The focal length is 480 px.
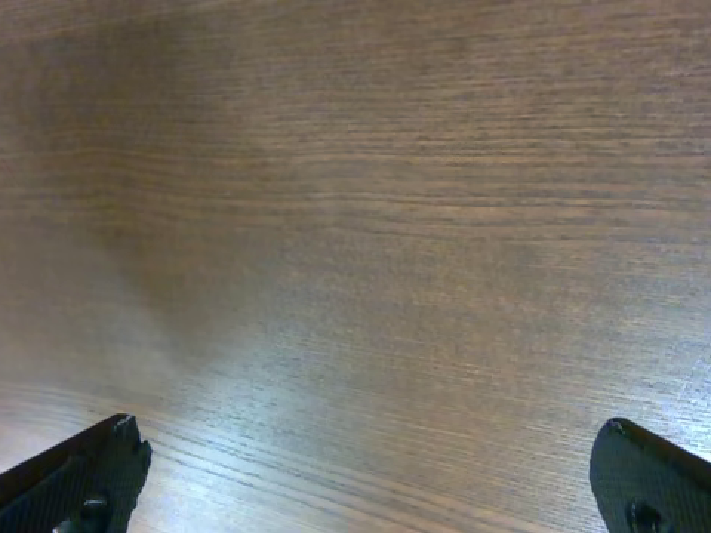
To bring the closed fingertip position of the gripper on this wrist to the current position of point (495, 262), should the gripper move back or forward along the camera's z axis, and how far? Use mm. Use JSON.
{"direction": "forward", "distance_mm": 113}

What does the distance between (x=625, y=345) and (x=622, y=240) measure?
0.146 ft

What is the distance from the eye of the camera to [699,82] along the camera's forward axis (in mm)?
163

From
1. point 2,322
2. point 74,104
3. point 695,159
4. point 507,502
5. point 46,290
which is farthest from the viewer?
point 2,322

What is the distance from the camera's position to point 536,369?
0.212 metres

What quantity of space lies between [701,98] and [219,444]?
306mm

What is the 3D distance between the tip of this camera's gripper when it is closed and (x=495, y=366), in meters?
0.140

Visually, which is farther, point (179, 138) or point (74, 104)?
point (74, 104)

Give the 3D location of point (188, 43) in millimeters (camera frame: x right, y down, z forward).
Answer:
(-83, -112, 241)

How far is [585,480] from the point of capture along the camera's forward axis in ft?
0.710

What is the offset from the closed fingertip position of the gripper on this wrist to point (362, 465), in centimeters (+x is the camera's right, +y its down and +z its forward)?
(0.2, 7.6, 17.1)

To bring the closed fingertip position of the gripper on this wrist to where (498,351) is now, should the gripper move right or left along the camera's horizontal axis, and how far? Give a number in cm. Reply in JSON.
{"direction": "right", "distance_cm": 6.3}

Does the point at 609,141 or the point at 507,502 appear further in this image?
the point at 507,502

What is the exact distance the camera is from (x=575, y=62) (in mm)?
177

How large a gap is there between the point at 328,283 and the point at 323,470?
11.4 cm

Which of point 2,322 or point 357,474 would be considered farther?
point 2,322

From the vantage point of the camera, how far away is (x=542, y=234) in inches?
7.75

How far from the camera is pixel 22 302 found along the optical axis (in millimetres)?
353

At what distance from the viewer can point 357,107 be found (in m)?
0.215

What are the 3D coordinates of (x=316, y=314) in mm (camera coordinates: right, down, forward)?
(-20, 25, 252)

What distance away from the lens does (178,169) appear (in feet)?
0.867

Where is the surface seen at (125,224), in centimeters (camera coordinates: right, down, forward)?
(-13.8, -2.5, 29.1)

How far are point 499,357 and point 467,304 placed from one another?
0.029 meters

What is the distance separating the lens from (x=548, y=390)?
21.3cm

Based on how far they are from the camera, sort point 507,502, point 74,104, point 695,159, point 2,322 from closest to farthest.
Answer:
point 695,159 → point 507,502 → point 74,104 → point 2,322

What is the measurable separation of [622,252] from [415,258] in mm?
86

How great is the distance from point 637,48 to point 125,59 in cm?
24.5
